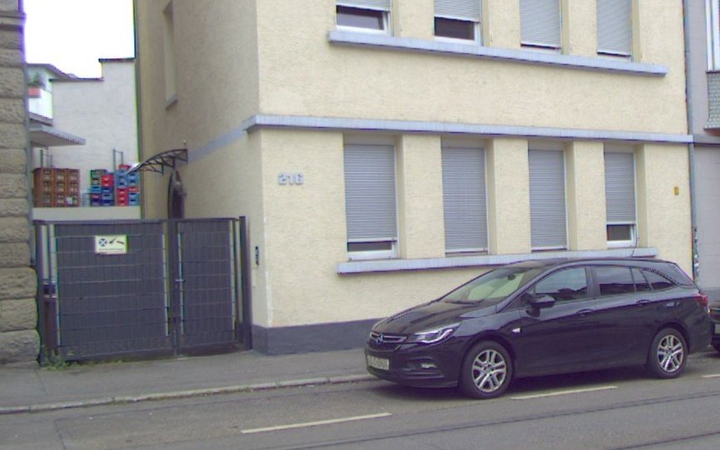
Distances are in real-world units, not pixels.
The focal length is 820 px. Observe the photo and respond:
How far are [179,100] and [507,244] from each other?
6949mm

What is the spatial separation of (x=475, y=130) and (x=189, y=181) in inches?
221

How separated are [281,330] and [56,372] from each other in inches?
116

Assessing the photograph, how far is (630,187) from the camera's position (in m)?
15.1

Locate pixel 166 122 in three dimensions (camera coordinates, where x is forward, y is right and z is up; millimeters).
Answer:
(17384, -3890, 2008)

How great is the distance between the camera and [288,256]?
12025 mm

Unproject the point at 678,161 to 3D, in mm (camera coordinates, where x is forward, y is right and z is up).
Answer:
(15298, 6192, 1195)

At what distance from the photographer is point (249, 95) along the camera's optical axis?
39.3 feet

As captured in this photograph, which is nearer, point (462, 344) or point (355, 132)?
point (462, 344)

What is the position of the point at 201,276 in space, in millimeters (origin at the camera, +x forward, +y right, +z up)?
(12257, -2272, -728)

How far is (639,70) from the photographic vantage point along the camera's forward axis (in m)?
15.0

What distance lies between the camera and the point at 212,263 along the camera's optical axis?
12292 millimetres

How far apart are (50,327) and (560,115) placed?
8697 millimetres

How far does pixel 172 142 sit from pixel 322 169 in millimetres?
5783

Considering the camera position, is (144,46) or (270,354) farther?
(144,46)

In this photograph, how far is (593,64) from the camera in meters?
14.5

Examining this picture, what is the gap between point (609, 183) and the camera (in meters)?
14.9

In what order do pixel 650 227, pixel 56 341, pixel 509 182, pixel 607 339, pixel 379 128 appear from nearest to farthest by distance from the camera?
pixel 607 339
pixel 56 341
pixel 379 128
pixel 509 182
pixel 650 227

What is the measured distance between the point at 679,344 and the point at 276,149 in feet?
20.2

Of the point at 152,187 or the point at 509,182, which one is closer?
the point at 509,182

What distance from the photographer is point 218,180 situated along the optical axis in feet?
45.2

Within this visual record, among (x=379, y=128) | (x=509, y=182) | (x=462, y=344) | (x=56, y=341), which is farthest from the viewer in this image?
(x=509, y=182)

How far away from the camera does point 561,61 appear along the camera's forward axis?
14229 millimetres
